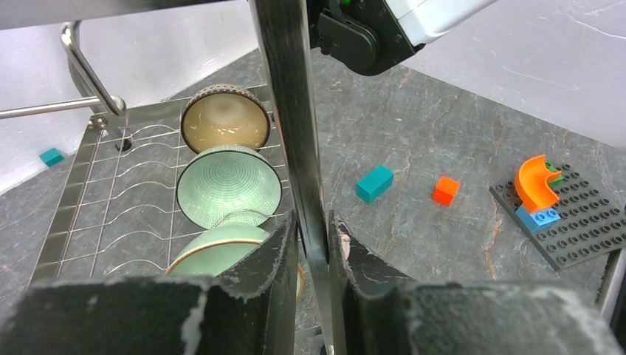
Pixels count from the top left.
Operator: I want to know how far the spot at (369, 37) is from the camera.
Robot: 245 millimetres, roughly.
Operator: The spot at (555, 201) — depth?
Robot: Maybe 375 millimetres.
Operator: Range to the spot at (18, 236)?
Robot: 428 millimetres, roughly.
Operator: Tell me how far into the scene the spot at (146, 318) sits, measured from the camera.
Robot: Approximately 31 millimetres.
